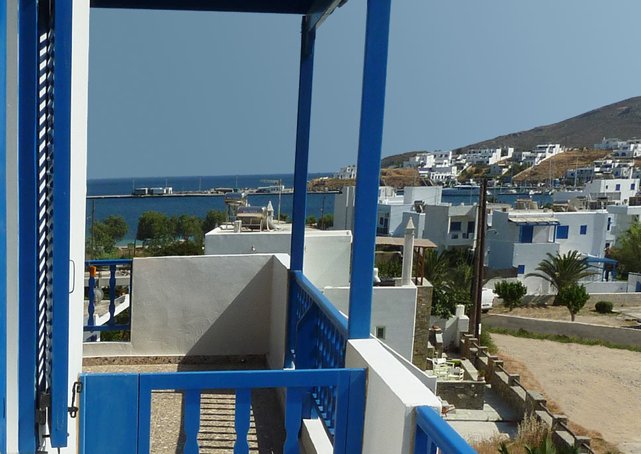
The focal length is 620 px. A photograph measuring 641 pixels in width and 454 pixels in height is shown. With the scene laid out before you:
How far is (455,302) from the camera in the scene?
24.4 metres

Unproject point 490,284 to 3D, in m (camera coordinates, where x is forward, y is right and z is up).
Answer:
(31.38, 8.67, -2.92)

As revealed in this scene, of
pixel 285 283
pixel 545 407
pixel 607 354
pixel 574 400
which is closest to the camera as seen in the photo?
pixel 285 283

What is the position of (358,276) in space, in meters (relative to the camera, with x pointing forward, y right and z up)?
(2.55, 0.16, -0.20)

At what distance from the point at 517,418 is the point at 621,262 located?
2621cm

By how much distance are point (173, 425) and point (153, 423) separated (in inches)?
4.9

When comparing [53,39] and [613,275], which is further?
[613,275]

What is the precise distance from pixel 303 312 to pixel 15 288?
2.57 m

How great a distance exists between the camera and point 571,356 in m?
22.1

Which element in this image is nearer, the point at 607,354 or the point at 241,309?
the point at 241,309

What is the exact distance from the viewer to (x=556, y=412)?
17044 millimetres

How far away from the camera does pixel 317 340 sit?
11.8 ft

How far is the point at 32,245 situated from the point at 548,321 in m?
26.2

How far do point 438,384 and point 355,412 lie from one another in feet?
46.8

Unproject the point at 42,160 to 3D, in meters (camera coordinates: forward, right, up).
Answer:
(1.56, -0.68, 0.16)

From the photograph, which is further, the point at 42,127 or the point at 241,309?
the point at 241,309

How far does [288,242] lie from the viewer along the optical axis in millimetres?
9170

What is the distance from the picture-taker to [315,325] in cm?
368

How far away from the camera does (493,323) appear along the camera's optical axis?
85.1ft

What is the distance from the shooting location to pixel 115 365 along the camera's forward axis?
16.7ft

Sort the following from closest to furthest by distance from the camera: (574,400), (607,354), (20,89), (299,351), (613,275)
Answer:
(20,89), (299,351), (574,400), (607,354), (613,275)

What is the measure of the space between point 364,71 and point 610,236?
4282cm

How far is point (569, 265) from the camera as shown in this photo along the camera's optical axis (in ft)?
90.6
